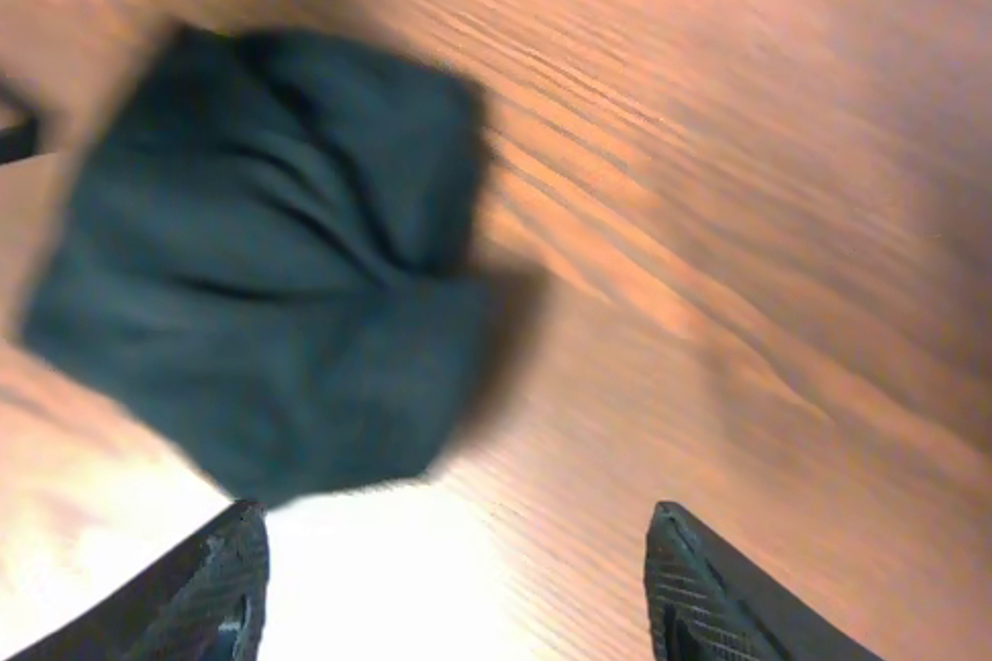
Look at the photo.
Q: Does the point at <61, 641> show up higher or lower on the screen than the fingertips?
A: Lower
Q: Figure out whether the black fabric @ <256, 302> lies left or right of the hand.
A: Left
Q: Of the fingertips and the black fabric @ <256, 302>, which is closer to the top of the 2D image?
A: The black fabric @ <256, 302>
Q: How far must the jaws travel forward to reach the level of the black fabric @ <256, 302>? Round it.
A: Around 17 cm
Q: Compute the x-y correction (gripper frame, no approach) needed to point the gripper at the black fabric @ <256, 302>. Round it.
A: Left by 8 cm; down by 4 cm
